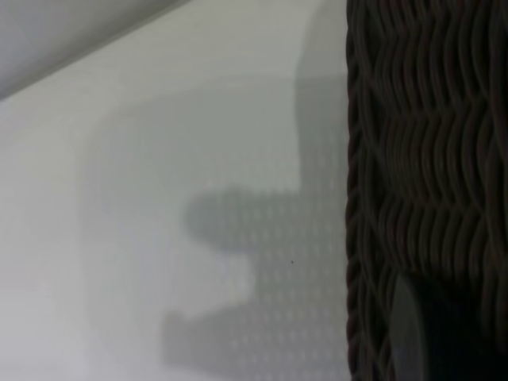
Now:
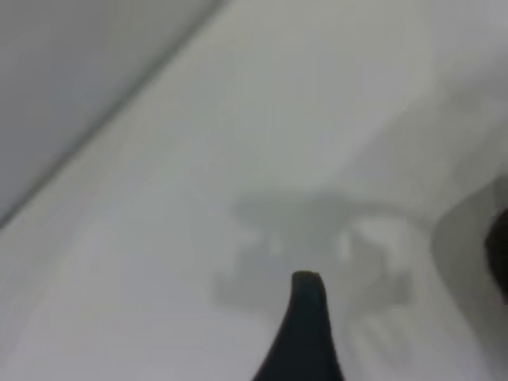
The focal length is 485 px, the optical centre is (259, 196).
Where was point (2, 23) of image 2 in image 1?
out of view
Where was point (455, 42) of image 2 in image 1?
out of view
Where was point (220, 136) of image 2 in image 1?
[209, 137]
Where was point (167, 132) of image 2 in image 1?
[128, 110]
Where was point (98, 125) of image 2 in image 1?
[27, 70]
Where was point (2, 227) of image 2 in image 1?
out of view
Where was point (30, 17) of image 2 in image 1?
out of view
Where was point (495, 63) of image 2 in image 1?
out of view
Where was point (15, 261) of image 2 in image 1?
out of view
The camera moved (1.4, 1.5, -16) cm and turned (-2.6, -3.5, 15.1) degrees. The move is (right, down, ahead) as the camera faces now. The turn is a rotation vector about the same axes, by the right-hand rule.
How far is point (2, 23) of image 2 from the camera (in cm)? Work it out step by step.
Same point in image 1: out of view, so can't triangulate
Depth ≈ 33.0 cm
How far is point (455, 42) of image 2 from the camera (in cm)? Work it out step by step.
Same point in image 1: out of view, so can't triangulate
Depth ≈ 41.5 cm
